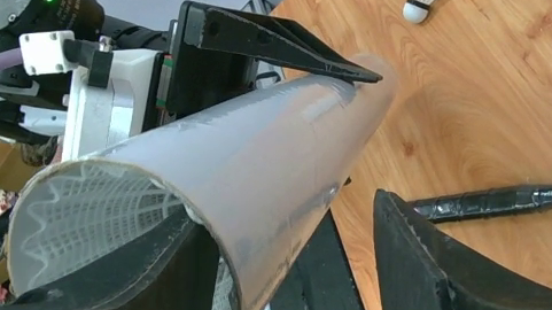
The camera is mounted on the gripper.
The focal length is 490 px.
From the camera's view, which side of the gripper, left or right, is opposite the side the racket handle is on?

left

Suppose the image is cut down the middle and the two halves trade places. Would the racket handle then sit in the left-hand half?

yes

